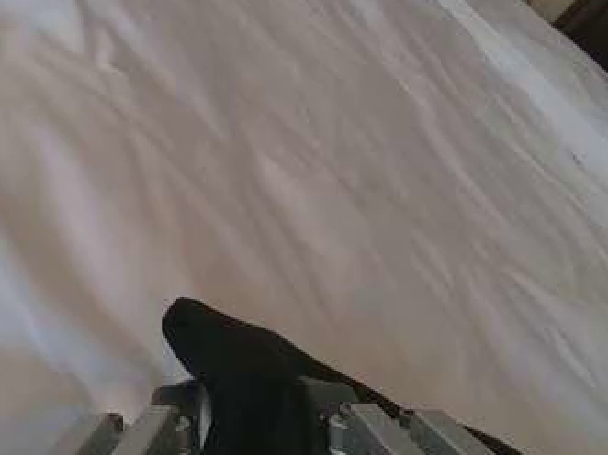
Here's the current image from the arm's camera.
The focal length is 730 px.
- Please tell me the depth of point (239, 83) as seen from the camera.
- around 0.451 metres
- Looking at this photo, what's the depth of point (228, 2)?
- around 0.541 metres
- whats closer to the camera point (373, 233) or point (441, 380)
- point (441, 380)
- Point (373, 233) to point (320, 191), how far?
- around 0.039 metres
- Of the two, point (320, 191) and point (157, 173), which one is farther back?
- point (320, 191)
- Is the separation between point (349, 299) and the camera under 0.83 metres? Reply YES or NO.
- YES
